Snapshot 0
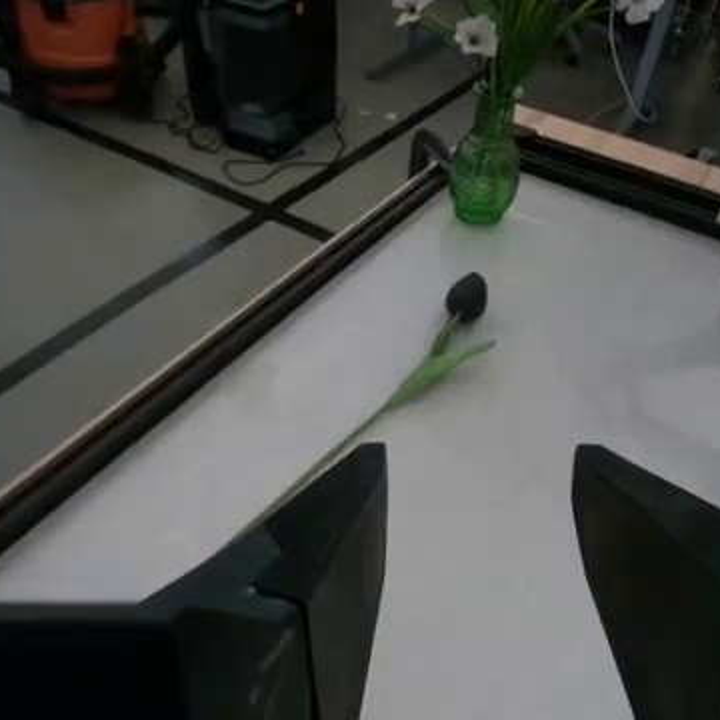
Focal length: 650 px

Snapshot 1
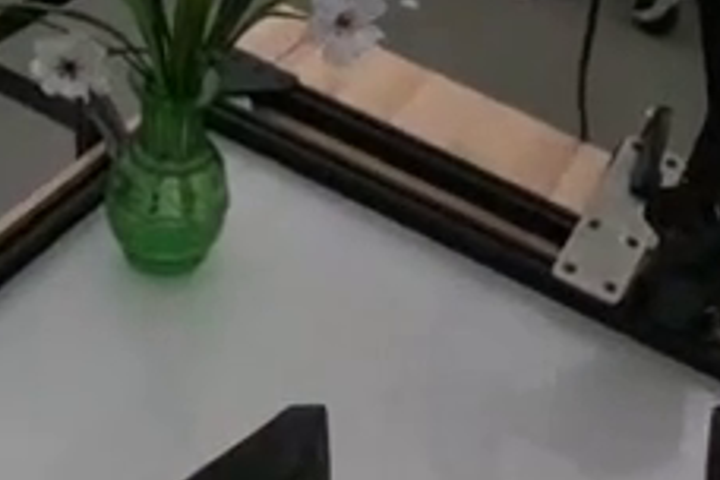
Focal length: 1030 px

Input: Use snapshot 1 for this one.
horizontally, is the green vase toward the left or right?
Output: Left.
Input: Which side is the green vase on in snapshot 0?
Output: Right.
